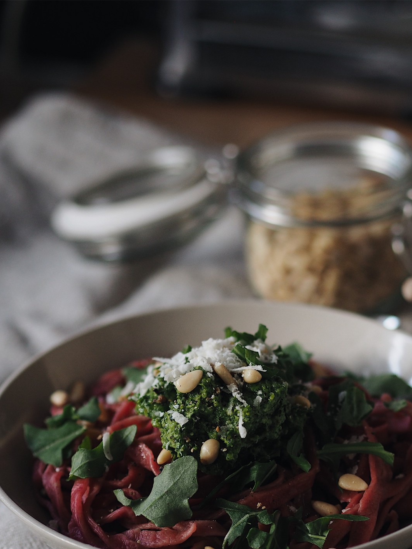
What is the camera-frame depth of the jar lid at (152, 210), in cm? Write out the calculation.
Edge pixels: (76, 247), (229, 164)
Real size parallel to the image plane ≈ 12.0 cm
Size in pixels = √((229 − 76)² + (247 − 164)²) = 174 px
Focal length ≈ 920 px
Depth = focal length × real size / size in pixels = 920 × 12.0 / 174 = 63.4 cm
